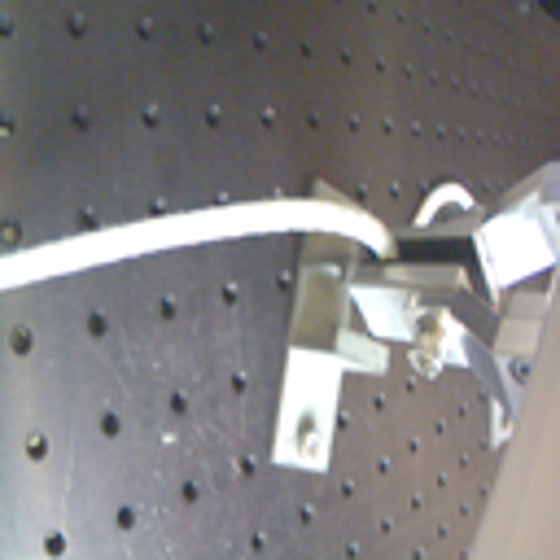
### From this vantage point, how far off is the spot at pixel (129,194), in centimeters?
It's about 14.1 cm away.

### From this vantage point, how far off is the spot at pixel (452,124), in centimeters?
25.5 cm.

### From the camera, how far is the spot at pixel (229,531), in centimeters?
Depth: 15.7 cm.

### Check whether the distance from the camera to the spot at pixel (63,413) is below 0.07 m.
no

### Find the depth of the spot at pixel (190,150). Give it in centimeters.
The spot at pixel (190,150) sits about 15.5 cm away.

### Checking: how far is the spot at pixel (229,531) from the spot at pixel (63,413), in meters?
I get 0.068 m.

